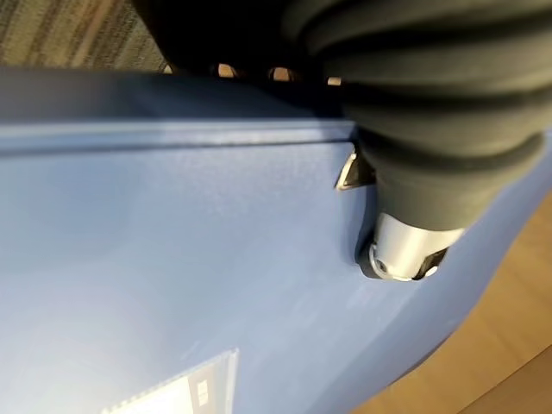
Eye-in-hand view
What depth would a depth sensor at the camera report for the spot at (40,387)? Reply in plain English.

The spot at (40,387) lies at roughly 0.063 m from the camera.

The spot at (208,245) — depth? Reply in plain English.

The range from the camera to the spot at (208,245) is 0.062 m.

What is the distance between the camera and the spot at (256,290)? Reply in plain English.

In camera coordinates, the spot at (256,290) has a depth of 0.078 m.

